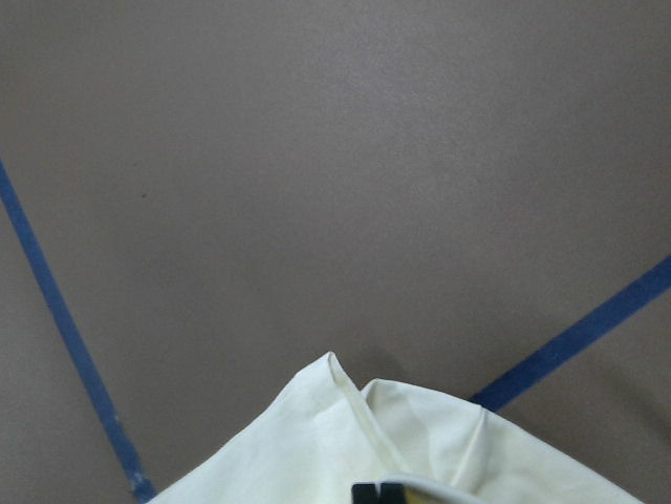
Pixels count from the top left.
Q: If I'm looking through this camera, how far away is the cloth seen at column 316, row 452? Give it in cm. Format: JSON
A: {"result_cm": 20.7}
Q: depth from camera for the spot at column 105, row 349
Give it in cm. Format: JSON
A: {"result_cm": 25.5}
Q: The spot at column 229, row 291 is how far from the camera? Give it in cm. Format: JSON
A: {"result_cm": 24.4}
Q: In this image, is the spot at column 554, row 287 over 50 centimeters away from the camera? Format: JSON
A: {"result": false}
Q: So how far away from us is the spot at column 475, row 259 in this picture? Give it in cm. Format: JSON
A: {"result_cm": 21.6}
